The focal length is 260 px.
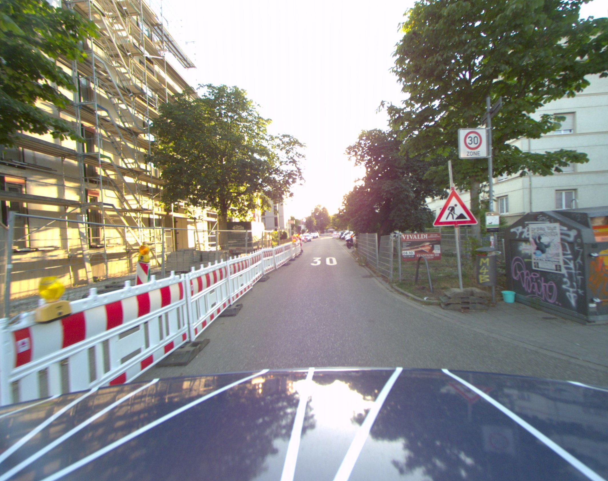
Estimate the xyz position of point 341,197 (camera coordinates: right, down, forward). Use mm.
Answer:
(6731, -7464, 44688)

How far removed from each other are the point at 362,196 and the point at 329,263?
4.52 meters

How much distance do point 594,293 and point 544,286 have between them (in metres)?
0.78

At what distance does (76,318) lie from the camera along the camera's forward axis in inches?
92.0

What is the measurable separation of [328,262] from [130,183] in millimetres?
12191

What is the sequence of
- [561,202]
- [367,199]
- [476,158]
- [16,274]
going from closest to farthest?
1. [476,158]
2. [16,274]
3. [367,199]
4. [561,202]

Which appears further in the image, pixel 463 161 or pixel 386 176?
pixel 386 176

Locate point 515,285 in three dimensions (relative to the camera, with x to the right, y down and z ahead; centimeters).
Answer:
(424, 90, 504)

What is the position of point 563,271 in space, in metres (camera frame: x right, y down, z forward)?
(4.22, 0.49, 4.06)

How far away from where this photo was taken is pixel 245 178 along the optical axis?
13593 mm

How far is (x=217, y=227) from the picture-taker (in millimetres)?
32104

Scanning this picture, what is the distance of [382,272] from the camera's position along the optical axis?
30.9 ft

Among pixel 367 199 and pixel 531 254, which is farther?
pixel 367 199

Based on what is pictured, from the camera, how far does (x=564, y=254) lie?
13.3 ft

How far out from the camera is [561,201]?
19.9 m

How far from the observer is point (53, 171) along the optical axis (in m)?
10.9

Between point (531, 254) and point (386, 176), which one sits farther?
point (386, 176)

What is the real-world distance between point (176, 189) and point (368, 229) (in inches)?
447

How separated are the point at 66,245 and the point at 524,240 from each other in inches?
615

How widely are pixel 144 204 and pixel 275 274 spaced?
10096mm

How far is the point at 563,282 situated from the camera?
4107 mm

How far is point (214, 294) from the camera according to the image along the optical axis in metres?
5.18

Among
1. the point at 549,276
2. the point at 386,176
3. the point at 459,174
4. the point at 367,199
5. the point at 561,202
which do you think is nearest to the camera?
the point at 549,276
